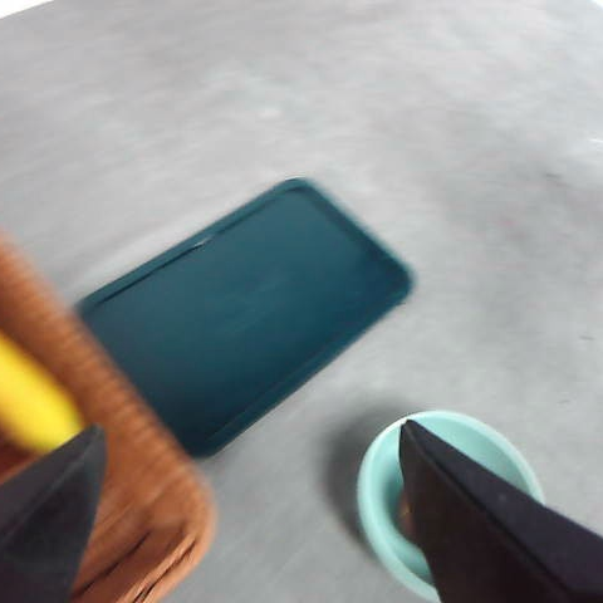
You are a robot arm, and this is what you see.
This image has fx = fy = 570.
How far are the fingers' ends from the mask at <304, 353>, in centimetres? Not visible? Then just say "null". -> null
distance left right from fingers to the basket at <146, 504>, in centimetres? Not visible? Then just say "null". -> left: 7.1 cm
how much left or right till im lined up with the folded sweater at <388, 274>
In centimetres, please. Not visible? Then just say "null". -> null
